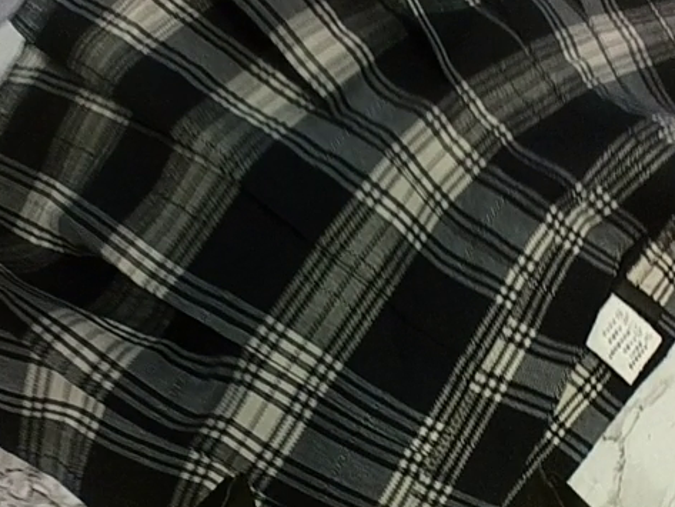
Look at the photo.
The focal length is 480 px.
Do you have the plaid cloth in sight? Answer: Yes.
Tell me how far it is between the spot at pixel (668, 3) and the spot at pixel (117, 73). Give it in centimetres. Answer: About 33.2 centimeters.
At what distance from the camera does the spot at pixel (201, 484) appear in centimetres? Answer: Close to 19.0 centimeters.
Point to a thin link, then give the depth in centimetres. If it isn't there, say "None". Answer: None
